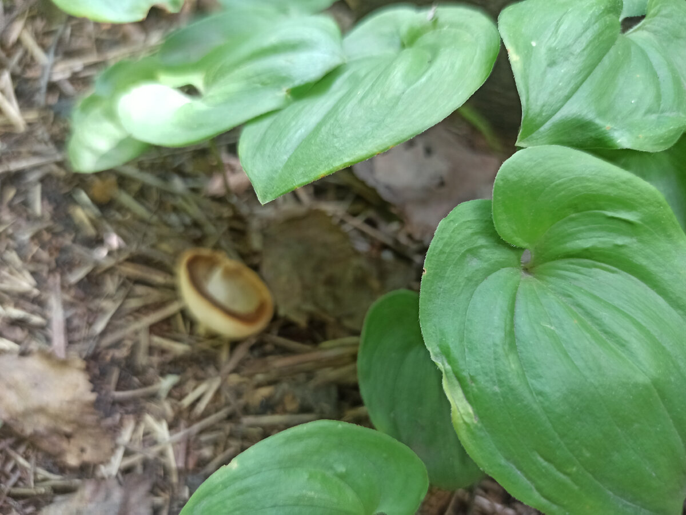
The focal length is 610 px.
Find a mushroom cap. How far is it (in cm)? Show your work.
Pixel: (223, 294)
Edge pixels: (179, 258), (264, 326)
Span in the image = sqrt((264 - 179)^2 + (326 - 258)^2) = 109 px
Physical span ≈ 2.8 cm
Distance = focal length * physical span / span in the image = 610 * 2.8 / 109 = 15.7 cm
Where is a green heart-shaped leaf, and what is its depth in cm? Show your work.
Pixel: (373, 95)
Edge pixels: (249, 175), (490, 20)
Span in the image = sqrt((490 - 249)^2 + (175 - 20)^2) = 287 px
Physical span ≈ 5.2 cm
Distance = focal length * physical span / span in the image = 610 * 5.2 / 287 = 11.1 cm
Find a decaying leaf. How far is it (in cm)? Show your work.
Pixel: (429, 177)
Edge pixels: (362, 179), (499, 164)
Span in the image = sqrt((499 - 362)^2 + (179 - 164)^2) = 138 px
Physical span ≈ 4.1 cm
Distance = focal length * physical span / span in the image = 610 * 4.1 / 138 = 18.1 cm
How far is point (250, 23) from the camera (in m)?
0.14
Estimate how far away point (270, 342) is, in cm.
16.1
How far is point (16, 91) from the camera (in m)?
0.17
